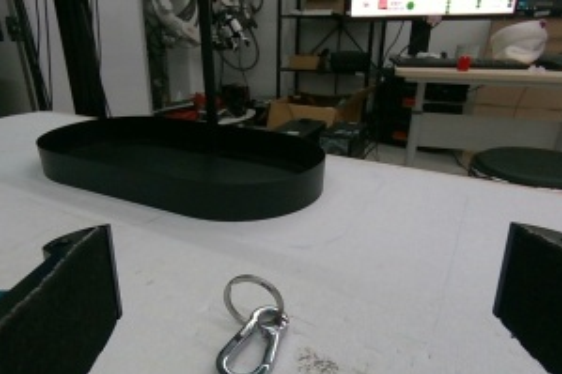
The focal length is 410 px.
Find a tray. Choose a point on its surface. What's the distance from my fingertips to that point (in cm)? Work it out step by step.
Where the fingertips would meet: at (295, 248), depth ≈ 11.2 cm
Tray: at (175, 183), depth ≈ 30.3 cm
Ahead = object depth − fingertip depth = 30.3 − 11.2 = 19.1 cm
Right of the fingertips ≈ -7.3 cm
Down from the fingertips ≈ -3.7 cm
Distance = √(ahead² + right² + down²) = √(19.1² + (-7.3)² + (-3.7)²) = 20.8 cm
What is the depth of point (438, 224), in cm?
30.0
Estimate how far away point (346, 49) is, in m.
3.131
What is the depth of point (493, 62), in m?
1.374
